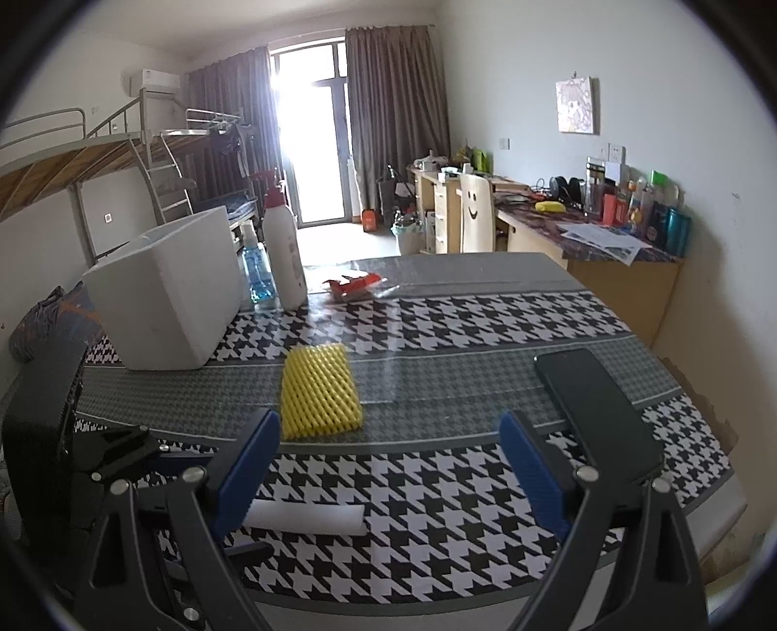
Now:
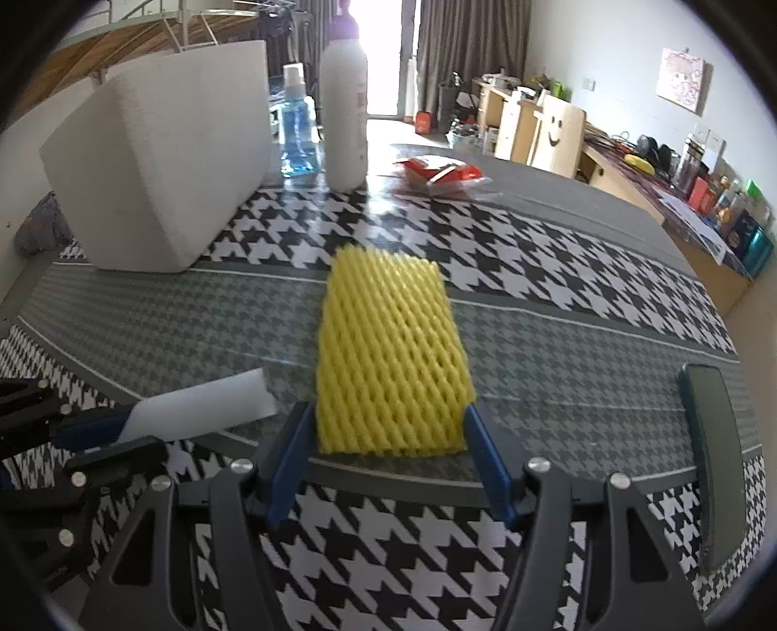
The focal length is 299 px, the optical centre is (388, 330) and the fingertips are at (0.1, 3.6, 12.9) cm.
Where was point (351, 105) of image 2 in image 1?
[286, 251]
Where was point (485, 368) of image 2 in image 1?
[371, 390]
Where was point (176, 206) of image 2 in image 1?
[192, 328]
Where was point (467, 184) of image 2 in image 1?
[370, 287]
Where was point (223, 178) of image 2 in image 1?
[217, 307]
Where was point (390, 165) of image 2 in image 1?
[320, 285]
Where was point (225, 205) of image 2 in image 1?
[220, 325]
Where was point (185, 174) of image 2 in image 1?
[194, 307]
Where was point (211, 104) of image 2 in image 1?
[201, 260]
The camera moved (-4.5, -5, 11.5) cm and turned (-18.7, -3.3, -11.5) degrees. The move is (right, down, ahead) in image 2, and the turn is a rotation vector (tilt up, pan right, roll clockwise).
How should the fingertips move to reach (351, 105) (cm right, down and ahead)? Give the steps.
Match in image 1: (286, 251)
Lens distortion: too large to triangulate
Depth ≈ 17.7 cm
Right of the camera ≈ -2.8 cm
Down from the camera ≈ -17.1 cm
From the fingertips = (right, down, depth) - fingertips = (-2.8, -17.1, 17.7) - (0.1, 3.6, 12.9) = (-2.9, -20.7, 4.8) cm
Between the fingers? no
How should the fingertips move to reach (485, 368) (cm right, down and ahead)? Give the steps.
Match in image 1: (371, 390)
Lens distortion: small
With the camera's turn undone = (371, 390) rotated by (18.7, 3.3, 11.5) degrees = (387, 289)
Disparity in x = 387 - 485 = -98 px
Pixels from centre = 387 - 388 = -1 px
Depth = (focal length * move right - pixels from centre * move ahead) / disparity = (299 * (-4.5) - (-1) * 11.5) / (-98) = (-1345.5 - (-11.5)) / (-98) = -1334 / (-98) = 13.6 cm
Right of the camera ≈ 4.6 cm
Down from the camera ≈ 1.8 cm
From the fingertips = (right, down, depth) - fingertips = (4.6, 1.8, 13.6) - (0.1, 3.6, 12.9) = (4.5, -1.8, 0.7) cm
Between the fingers? maybe
